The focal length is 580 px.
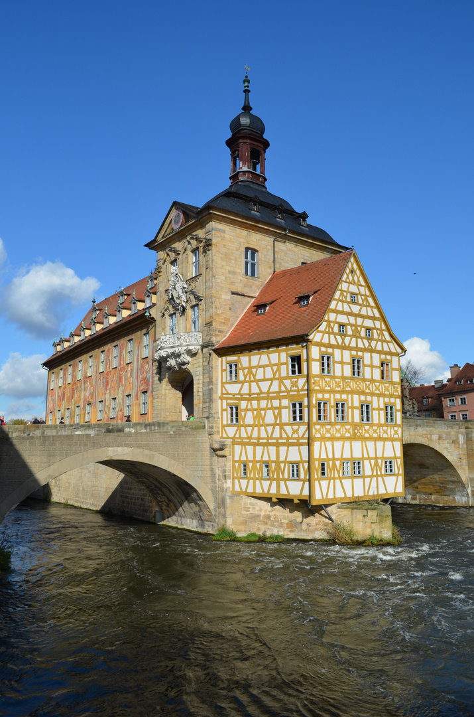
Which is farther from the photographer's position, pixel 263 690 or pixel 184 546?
pixel 184 546

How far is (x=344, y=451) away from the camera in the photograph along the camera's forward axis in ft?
75.3

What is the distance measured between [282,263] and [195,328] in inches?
222

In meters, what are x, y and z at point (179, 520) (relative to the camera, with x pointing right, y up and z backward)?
(-2.70, -7.67, -27.62)

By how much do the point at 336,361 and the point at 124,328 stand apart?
697 inches

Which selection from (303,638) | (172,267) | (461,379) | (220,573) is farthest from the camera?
(461,379)

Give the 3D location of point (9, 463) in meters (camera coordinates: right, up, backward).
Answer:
(-7.29, -3.37, -18.72)

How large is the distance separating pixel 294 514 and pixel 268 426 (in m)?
3.60

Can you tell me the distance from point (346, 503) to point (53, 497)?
26.5 m

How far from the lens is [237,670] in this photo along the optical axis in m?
11.2

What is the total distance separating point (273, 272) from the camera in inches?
1121

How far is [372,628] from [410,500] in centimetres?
2578

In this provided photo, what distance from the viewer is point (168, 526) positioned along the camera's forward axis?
28.5 m

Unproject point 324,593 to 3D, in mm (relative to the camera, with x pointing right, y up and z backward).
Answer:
(2421, -6501, -16141)

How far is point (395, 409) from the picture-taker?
2586cm

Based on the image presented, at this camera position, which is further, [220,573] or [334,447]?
[334,447]

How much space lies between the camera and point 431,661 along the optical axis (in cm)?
1168

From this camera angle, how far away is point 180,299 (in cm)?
2808

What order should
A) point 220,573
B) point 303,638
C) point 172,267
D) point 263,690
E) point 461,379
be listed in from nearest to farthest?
point 263,690, point 303,638, point 220,573, point 172,267, point 461,379

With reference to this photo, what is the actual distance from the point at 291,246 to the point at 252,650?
69.2 feet

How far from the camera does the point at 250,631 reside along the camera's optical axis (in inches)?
528

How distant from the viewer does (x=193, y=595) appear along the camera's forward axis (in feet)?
53.8

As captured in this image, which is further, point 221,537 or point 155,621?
point 221,537
